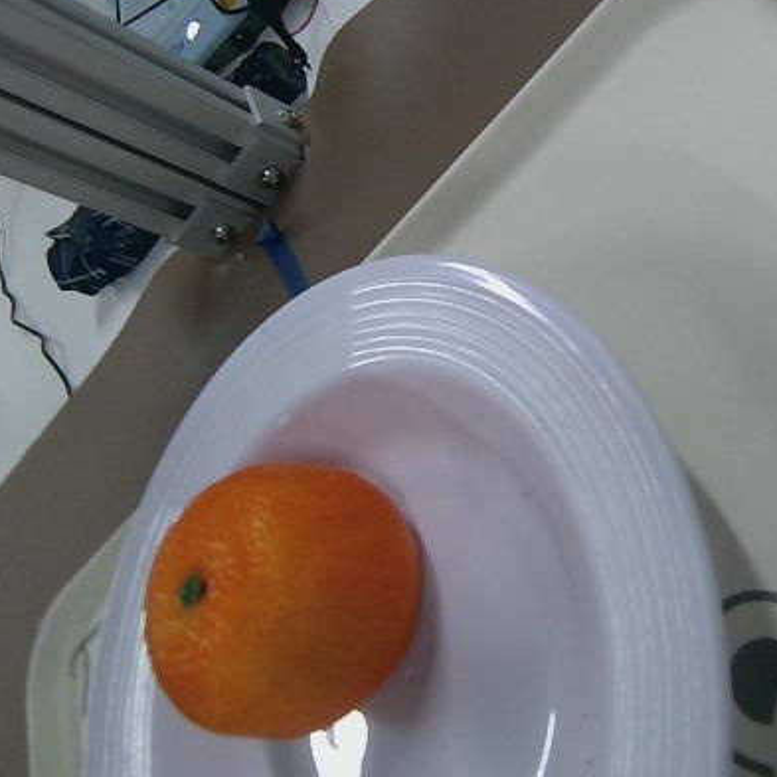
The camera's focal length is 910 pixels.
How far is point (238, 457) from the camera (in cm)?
24.3
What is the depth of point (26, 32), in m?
0.30
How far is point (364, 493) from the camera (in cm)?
22.1
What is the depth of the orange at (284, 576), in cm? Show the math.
Actual span ≈ 5.9 cm
Edges: (269, 736), (295, 462)
Span in pixels = √((295 - 269)² + (736 - 462)²) = 275 px
Depth = focal length × actual span / span in pixels = 910 × 5.9 / 275 = 19.5 cm
